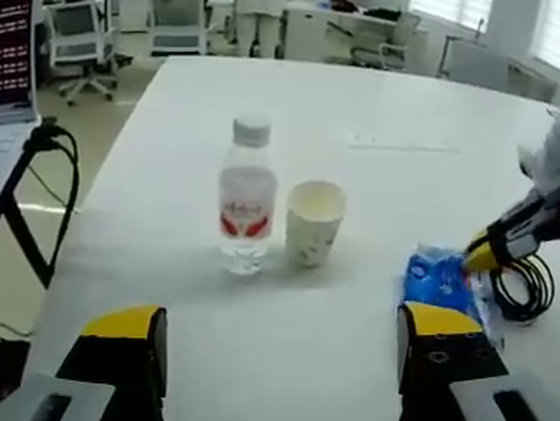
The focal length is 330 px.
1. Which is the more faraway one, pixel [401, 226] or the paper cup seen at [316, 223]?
Pixel [401, 226].
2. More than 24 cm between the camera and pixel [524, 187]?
Yes.
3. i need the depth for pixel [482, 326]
31.9 cm.
